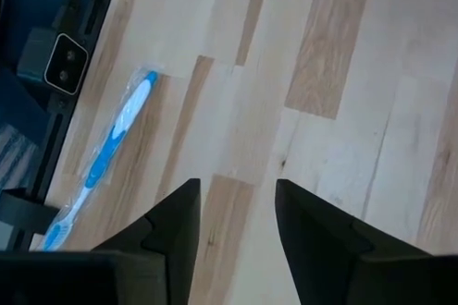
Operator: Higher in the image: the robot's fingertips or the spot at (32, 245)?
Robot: the robot's fingertips
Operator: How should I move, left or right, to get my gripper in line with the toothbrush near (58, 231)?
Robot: left
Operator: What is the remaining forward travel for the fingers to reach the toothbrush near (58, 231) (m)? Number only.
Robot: 0.12
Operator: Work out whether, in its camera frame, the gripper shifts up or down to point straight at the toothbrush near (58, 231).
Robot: down
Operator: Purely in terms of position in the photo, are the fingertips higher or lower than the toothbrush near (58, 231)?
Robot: higher
